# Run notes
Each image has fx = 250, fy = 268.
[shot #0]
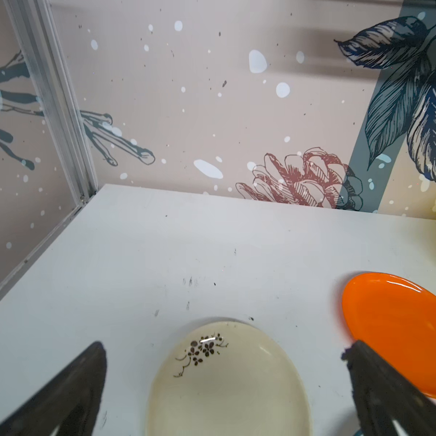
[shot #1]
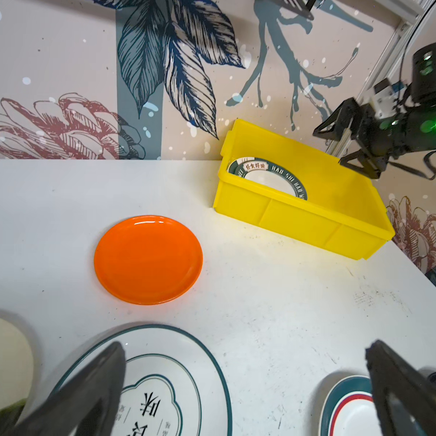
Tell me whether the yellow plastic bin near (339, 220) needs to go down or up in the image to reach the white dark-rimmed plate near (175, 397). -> down
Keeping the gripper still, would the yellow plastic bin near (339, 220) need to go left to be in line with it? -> Yep
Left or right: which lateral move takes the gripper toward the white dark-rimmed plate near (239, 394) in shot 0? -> right
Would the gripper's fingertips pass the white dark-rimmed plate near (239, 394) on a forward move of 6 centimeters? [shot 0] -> Nope
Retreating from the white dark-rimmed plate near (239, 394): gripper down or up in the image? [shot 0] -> up
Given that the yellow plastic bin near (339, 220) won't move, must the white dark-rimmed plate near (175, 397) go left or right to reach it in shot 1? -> right
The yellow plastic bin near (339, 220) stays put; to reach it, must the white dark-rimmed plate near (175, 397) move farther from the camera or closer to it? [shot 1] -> farther
